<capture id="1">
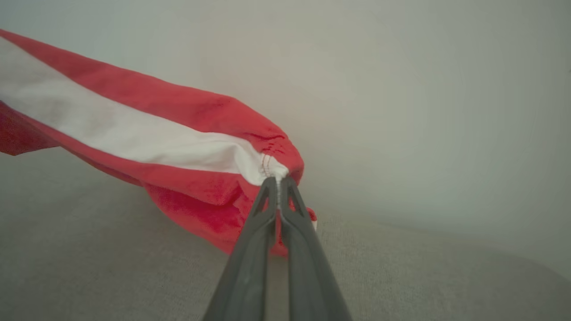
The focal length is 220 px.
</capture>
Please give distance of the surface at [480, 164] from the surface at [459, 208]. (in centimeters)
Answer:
roughly 8.3 cm
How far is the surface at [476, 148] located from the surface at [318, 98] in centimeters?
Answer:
roughly 23.7 cm
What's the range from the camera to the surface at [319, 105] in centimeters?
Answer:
roughly 33.0 cm
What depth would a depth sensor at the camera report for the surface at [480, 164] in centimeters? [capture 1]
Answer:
roughly 31.5 cm
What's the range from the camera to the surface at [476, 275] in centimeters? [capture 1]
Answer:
roughly 26.5 cm
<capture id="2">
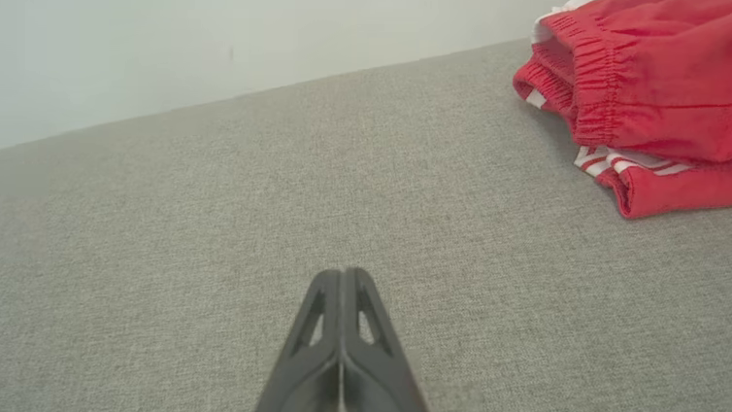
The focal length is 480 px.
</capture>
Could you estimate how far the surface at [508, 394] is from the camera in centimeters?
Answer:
roughly 16.8 cm
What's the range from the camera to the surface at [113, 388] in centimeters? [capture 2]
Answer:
roughly 19.5 cm
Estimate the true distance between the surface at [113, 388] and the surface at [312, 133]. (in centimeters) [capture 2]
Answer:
roughly 21.2 cm
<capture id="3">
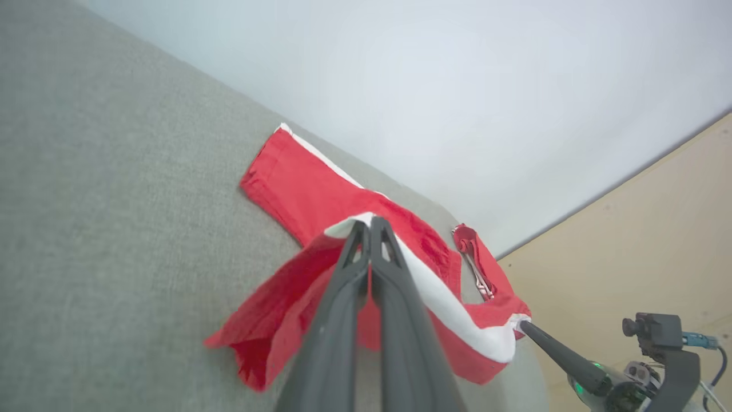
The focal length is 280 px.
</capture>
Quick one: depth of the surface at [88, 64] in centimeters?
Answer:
roughly 23.2 cm
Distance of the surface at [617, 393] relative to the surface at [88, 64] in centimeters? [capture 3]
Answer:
roughly 57.2 cm
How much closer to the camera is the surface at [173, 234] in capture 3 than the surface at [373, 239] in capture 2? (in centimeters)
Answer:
4.6 cm
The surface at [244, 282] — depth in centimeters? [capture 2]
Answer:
roughly 23.0 cm
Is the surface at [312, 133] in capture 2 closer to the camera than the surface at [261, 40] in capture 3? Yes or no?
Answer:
yes
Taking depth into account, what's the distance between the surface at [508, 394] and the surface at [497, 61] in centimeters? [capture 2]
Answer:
roughly 31.8 cm
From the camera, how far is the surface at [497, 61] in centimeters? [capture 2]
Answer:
roughly 41.8 cm
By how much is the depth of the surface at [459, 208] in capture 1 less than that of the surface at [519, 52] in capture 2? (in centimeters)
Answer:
7.0 cm
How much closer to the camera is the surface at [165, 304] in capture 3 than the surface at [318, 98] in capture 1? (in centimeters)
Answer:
15.6 cm
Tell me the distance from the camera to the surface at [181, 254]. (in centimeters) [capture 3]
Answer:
roughly 19.3 cm
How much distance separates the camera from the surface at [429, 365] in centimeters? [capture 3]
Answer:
roughly 5.6 cm
